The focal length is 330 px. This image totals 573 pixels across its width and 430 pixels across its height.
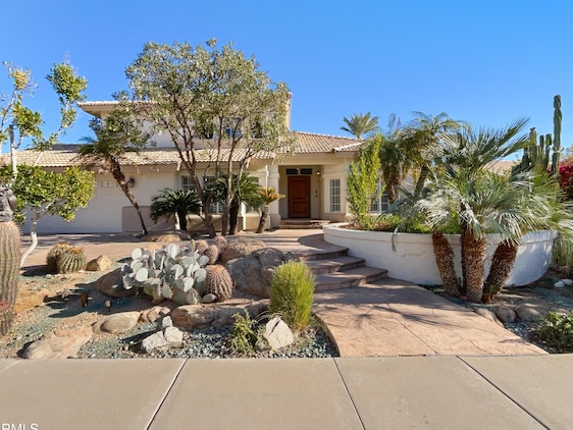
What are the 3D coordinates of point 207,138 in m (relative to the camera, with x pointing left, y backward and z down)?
(3.11, -12.66, -3.03)

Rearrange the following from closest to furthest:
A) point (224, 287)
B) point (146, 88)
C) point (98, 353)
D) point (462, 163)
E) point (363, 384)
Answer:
point (363, 384)
point (98, 353)
point (224, 287)
point (462, 163)
point (146, 88)

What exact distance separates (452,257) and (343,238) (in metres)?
3.09

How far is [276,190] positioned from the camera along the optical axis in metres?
16.4

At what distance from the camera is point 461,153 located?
662cm

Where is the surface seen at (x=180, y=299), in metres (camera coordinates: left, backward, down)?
(1.76, -5.42, 1.39)

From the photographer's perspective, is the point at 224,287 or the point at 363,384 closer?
the point at 363,384

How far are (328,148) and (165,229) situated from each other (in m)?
9.35

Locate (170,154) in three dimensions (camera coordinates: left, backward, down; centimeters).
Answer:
(615, -1712, -323)

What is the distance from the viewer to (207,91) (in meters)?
10.5

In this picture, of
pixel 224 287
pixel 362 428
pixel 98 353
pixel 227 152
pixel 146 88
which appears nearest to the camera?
pixel 362 428

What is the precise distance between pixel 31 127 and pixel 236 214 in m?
8.52

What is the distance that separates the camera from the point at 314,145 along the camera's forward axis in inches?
727

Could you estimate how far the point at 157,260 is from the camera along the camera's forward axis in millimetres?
5856

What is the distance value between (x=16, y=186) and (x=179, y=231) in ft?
26.3

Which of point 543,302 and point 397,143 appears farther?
point 397,143

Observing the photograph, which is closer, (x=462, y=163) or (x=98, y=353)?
(x=98, y=353)

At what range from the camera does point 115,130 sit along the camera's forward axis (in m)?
12.1

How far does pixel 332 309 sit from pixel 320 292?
3.18 ft

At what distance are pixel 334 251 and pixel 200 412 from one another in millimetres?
5976

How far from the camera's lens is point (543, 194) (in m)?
6.57

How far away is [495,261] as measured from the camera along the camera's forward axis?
20.5ft

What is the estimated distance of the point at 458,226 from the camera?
21.6 ft
